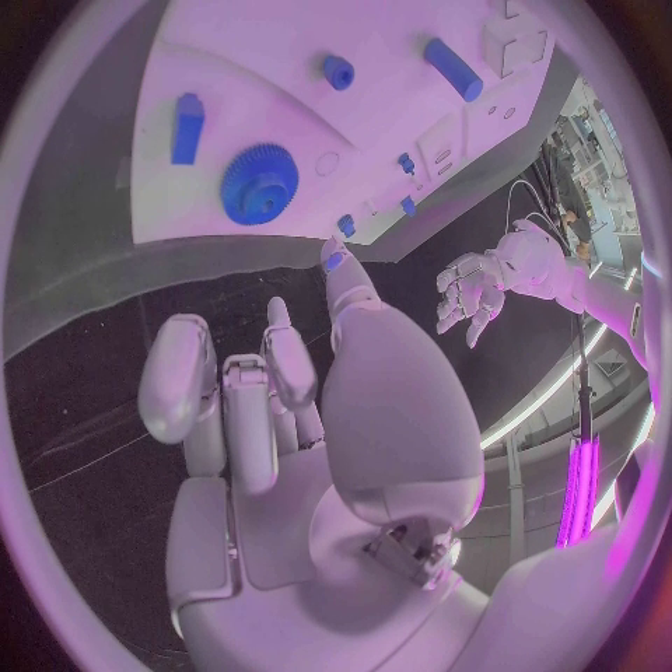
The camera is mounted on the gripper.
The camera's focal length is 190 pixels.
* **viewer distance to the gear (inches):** 4.1
